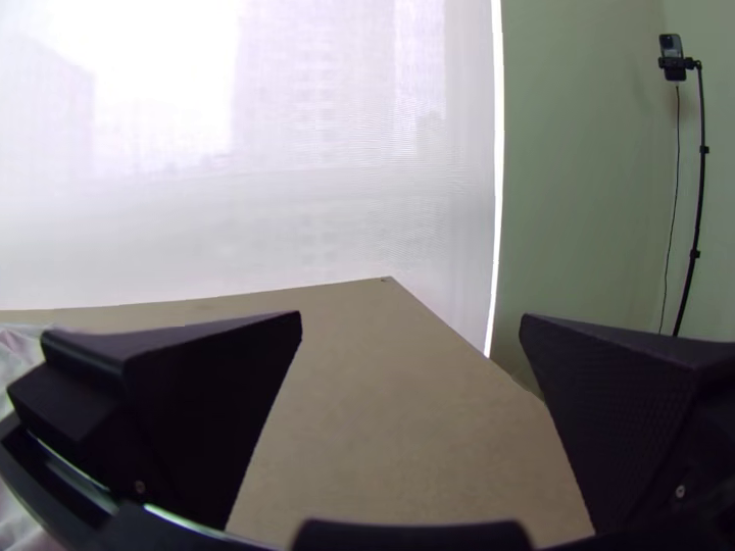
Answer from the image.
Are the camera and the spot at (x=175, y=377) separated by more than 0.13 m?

No

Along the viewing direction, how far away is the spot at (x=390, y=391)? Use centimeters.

31.0 cm

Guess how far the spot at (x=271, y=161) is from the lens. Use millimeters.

542 mm

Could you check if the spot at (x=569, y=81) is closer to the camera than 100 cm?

Yes

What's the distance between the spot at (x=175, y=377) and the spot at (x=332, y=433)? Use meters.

0.229 m

